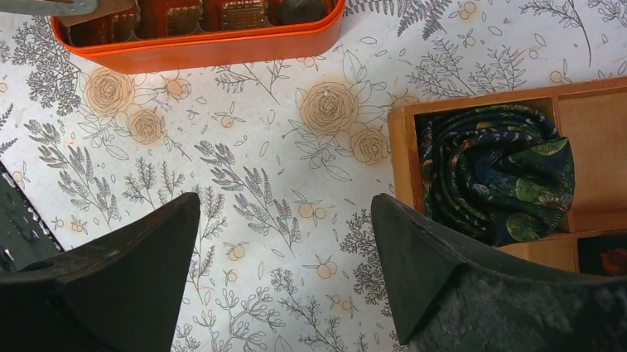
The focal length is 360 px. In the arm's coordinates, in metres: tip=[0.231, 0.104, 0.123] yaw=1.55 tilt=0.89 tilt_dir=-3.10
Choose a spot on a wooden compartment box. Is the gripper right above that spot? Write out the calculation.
Wooden compartment box: at (589, 108)
Where the gripper would land: (299, 184)
Offset right in the picture ≈ 0.205 m
Offset up in the picture ≈ 0.052 m
Picture right, in the arm's axes = (cos(yaw), sin(yaw)) = (cos(1.55), sin(1.55)) = (0.021, 1.000)
Picture up, in the arm's axes = (-sin(yaw), cos(yaw)) = (-1.000, 0.021)
Move = offset right × picture right + offset up × picture up = 0.205 × (0.021, 1.000) + 0.052 × (-1.000, 0.021) = (-0.048, 0.206) m
Target = tip + move = (0.231, 0.104) + (-0.048, 0.206) = (0.183, 0.310) m
Length of the move = √((-0.048)² + 0.206²) = 0.212 m
Lined up (within 0.02 m)? 0.212 ≥ 0.02, so no
